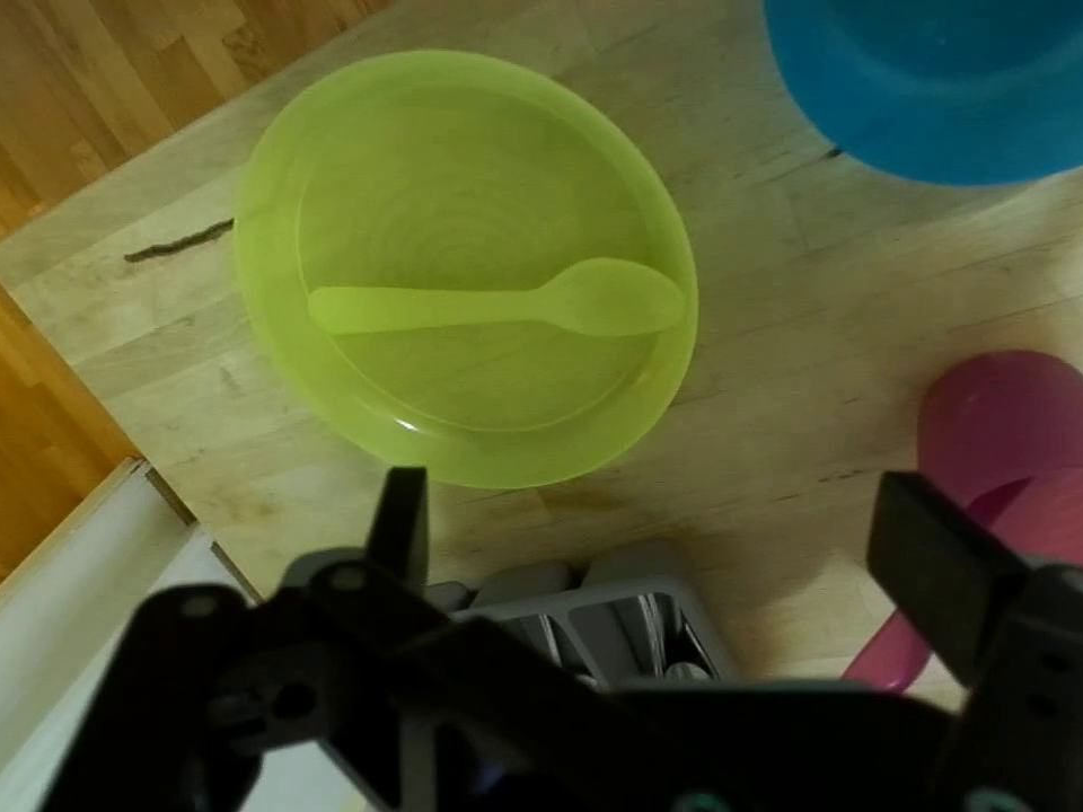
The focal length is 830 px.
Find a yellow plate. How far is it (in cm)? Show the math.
Position in the image: (460, 182)
Endpoints: (299, 93), (634, 445)
Size in pixels = sqrt((634 - 299)^2 + (445 - 93)^2) = 486 px
Physical size: about 18.3 cm
Depth = focal length * physical size / size in pixels = 830 * 18.3 / 486 = 31.3 cm
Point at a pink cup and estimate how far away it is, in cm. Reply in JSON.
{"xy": [1015, 417], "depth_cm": 25.7}
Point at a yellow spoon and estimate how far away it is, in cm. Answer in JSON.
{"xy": [494, 308], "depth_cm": 32.9}
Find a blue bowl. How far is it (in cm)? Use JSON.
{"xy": [982, 103], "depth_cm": 24.9}
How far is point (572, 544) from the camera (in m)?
0.407
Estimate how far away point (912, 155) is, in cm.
24.0
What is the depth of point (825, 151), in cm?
27.5
